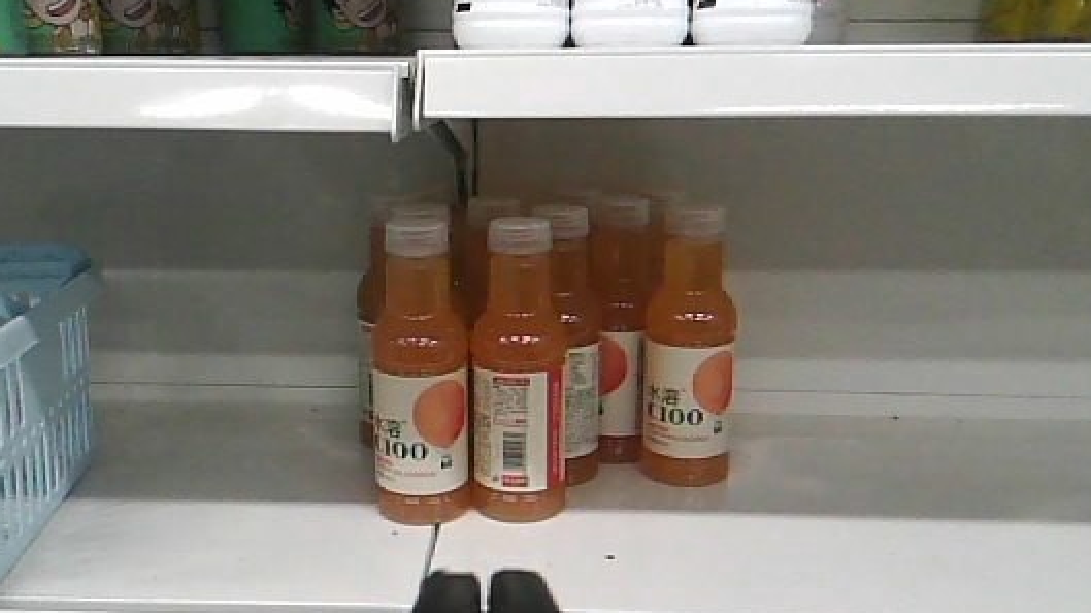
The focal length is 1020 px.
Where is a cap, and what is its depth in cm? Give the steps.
Position in the image: (516, 236)
Edge pixels: (489, 236), (551, 236)
Size in the image = 551 - 489 = 62 px
Actual size ≈ 3.9 cm
Distance from the camera = focal length · actual size / size in the image = 1020 · 3.9 / 62 = 64.2 cm
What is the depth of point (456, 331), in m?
0.652
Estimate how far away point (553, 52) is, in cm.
46.1
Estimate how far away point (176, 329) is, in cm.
89.5
